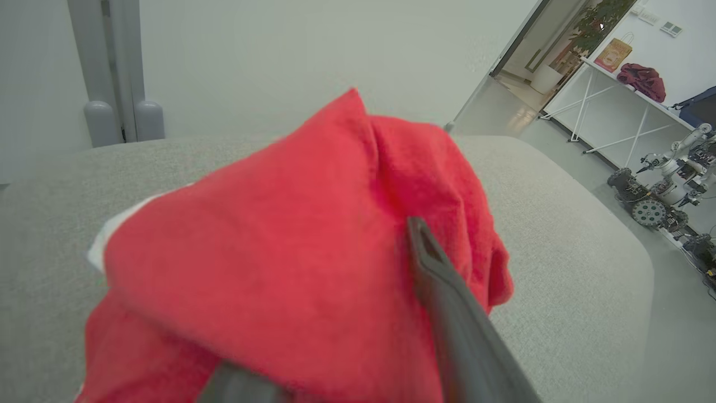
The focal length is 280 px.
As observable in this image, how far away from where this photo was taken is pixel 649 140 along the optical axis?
2.512 meters

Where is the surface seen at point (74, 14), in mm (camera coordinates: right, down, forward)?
(-386, -278, 334)

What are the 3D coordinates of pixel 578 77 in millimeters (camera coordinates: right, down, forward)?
(2487, -1625, 3004)

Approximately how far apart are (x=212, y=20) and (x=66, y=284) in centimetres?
44.7

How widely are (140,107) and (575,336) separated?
727 millimetres

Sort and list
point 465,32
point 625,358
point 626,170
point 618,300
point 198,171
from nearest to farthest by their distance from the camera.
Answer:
1. point 198,171
2. point 625,358
3. point 618,300
4. point 465,32
5. point 626,170

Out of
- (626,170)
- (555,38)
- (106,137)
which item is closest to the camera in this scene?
(106,137)

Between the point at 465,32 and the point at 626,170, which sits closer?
the point at 465,32

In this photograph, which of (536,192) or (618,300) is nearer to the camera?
(618,300)

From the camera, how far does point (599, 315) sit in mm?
342

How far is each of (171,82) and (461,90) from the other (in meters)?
0.815

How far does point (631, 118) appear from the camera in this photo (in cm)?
262.2

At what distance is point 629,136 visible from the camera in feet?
8.699

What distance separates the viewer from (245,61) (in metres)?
0.504

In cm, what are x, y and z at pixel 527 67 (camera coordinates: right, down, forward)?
(229.6, -208.8, 365.5)

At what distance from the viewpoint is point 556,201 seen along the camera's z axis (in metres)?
0.533

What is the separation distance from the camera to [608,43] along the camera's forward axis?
2800 millimetres

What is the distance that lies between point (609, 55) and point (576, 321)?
157.12 inches

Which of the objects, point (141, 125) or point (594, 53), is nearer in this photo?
point (141, 125)

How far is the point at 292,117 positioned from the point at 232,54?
190 mm

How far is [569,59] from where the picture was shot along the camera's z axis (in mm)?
3210

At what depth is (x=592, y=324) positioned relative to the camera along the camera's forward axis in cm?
32.2

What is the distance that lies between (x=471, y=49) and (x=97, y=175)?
0.902m
